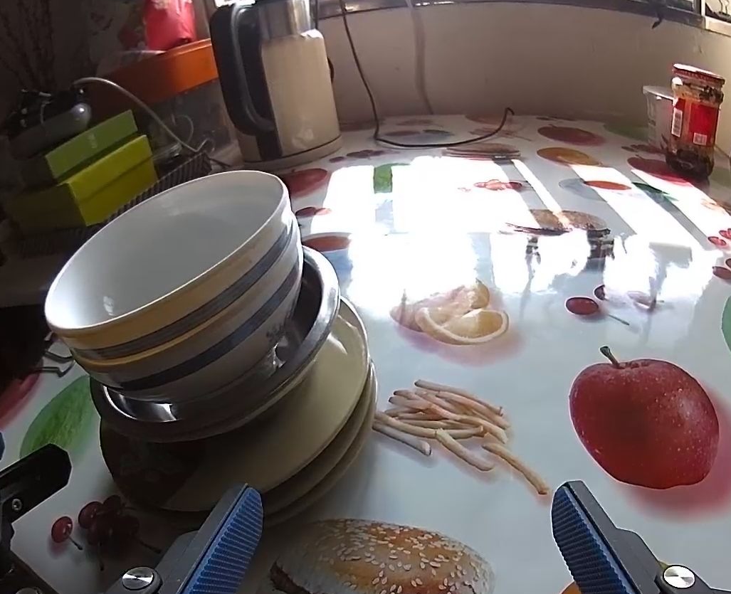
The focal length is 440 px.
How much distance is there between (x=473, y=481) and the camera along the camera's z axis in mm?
171

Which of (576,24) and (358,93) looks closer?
(576,24)

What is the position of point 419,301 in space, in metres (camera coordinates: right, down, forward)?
(0.034, 0.003, 0.278)

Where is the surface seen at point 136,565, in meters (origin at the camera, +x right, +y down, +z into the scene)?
(-0.115, 0.121, 0.160)

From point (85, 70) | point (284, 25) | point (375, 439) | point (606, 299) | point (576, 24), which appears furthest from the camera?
point (85, 70)

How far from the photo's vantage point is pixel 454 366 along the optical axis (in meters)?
0.228

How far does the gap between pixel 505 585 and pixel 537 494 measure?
0.043 m

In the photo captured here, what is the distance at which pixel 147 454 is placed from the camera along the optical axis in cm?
17.8

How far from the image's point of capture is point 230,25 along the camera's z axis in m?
0.405

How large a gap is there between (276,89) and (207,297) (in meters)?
0.464

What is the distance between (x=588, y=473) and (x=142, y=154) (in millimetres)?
647

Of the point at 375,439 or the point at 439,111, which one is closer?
the point at 375,439

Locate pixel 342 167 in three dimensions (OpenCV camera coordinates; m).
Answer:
(-0.030, -0.160, 0.522)

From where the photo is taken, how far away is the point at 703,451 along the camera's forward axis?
0.152 m

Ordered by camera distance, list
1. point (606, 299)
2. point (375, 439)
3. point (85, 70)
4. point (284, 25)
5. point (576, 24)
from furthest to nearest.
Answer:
point (85, 70), point (576, 24), point (284, 25), point (606, 299), point (375, 439)

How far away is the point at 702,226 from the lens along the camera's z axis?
0.312 meters

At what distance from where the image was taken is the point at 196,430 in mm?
147

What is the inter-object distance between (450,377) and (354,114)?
2.092 feet

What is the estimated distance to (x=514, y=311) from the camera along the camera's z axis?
0.257 m

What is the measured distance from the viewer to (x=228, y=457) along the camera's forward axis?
0.171 metres

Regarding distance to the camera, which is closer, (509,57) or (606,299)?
(606,299)

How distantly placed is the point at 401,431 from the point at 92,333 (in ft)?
0.469

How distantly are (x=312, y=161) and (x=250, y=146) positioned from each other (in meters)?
0.088
